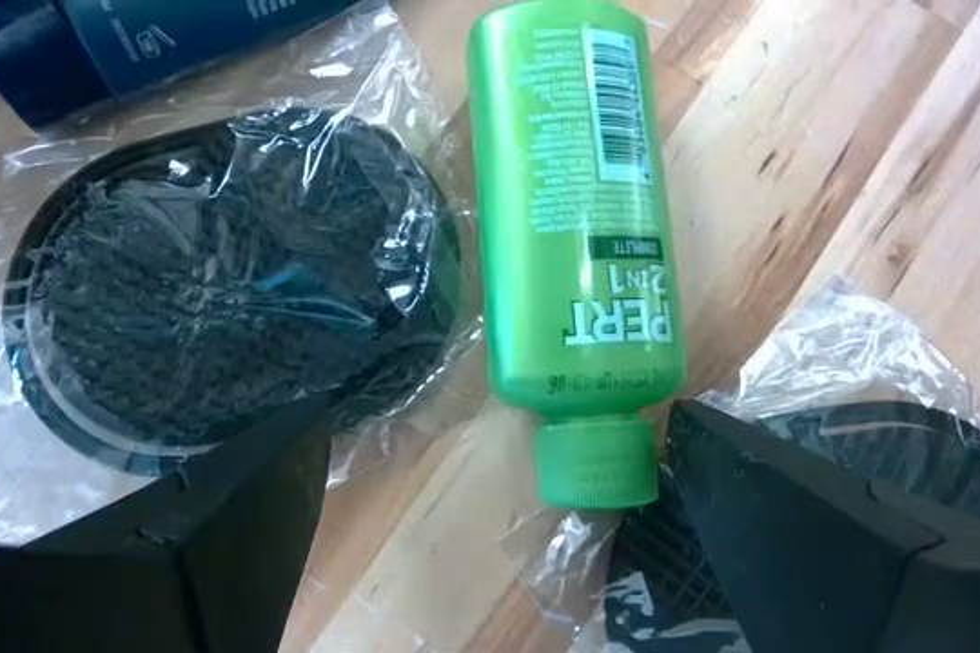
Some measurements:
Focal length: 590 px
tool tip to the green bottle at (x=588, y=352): 2 centimetres
